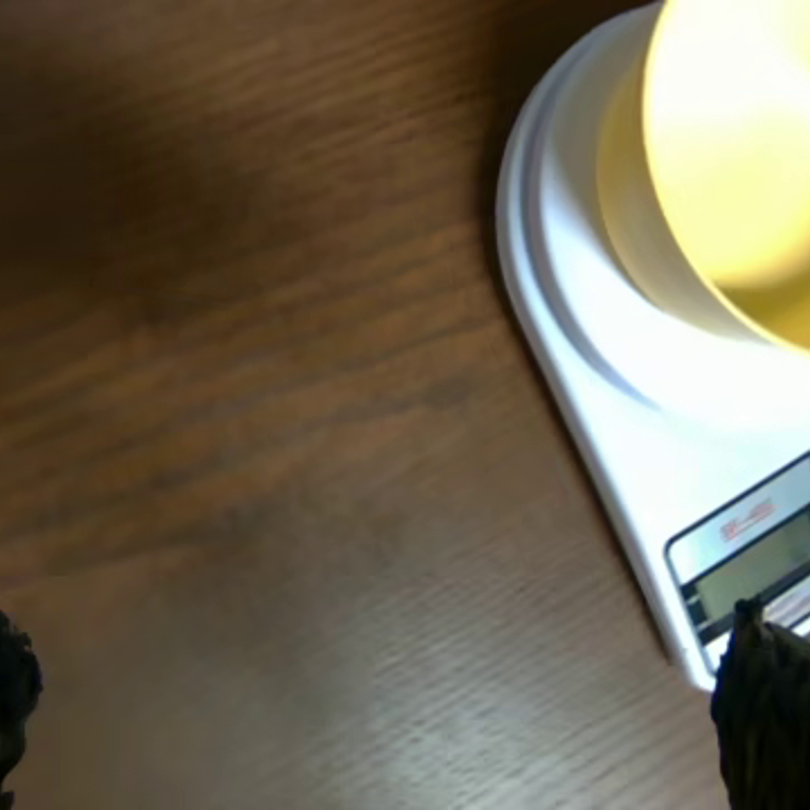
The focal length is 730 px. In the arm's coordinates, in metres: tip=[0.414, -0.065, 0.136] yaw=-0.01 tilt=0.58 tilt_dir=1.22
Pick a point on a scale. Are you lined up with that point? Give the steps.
Scale: at (725, 466)
Going straight down, the gripper lands at: (280, 546)
Gap right in the picture ≈ 0.147 m
Gap up in the picture ≈ 0.026 m
Picture right, in the arm's axes = (cos(yaw), sin(yaw)) = (cos(-0.01), sin(-0.01)) = (1.000, -0.010)
Picture up, in the arm's axes = (-sin(yaw), cos(yaw)) = (0.010, 1.000)
Move = gap right · picture right + gap up · picture up = 0.147 · (1.000, -0.010) + 0.026 · (0.010, 1.000) = (0.147, 0.025) m
Goal = tip + move = (0.414, -0.065) + (0.147, 0.025) = (0.561, -0.040) m
Distance to move = √(0.147² + 0.025²) = 0.149 m
Lined up (within 0.02 m)? 0.149 ≥ 0.02, so no
